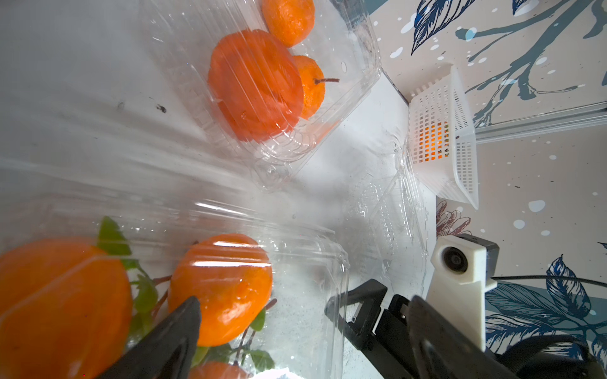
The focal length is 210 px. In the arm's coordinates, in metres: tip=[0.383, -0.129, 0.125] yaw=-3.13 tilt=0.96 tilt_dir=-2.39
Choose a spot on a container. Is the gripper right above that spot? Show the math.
Container: at (66, 211)
Where the gripper would land: (235, 278)
Error right in the picture ≈ -0.077 m
Error up in the picture ≈ 0.040 m
Picture right, in the arm's axes = (cos(yaw), sin(yaw)) = (cos(-3.13), sin(-3.13)) = (-1.000, -0.012)
Picture up, in the arm's axes = (-sin(yaw), cos(yaw)) = (0.012, -1.000)
Move = error right · picture right + error up · picture up = -0.077 · (-1.000, -0.012) + 0.040 · (0.012, -1.000) = (0.077, -0.039) m
Target = tip + move = (0.383, -0.129) + (0.077, -0.039) = (0.460, -0.168) m
Length of the move = √(0.077² + (-0.039)²) = 0.086 m
Lined up (within 0.02 m)? 0.086 ≥ 0.02, so no
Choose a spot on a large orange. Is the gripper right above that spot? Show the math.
Large orange: at (254, 81)
Where the gripper would land: (235, 278)
Error right in the picture ≈ 0.004 m
Error up in the picture ≈ 0.123 m
Picture right, in the arm's axes = (cos(yaw), sin(yaw)) = (cos(-3.13), sin(-3.13)) = (-1.000, -0.012)
Picture up, in the arm's axes = (-sin(yaw), cos(yaw)) = (0.012, -1.000)
Move = error right · picture right + error up · picture up = 0.004 · (-1.000, -0.012) + 0.123 · (0.012, -1.000) = (-0.003, -0.123) m
Target = tip + move = (0.383, -0.129) + (-0.003, -0.123) = (0.380, -0.252) m
Length of the move = √((-0.003)² + (-0.123)²) = 0.123 m
Lined up (within 0.02 m)? 0.123 ≥ 0.02, so no
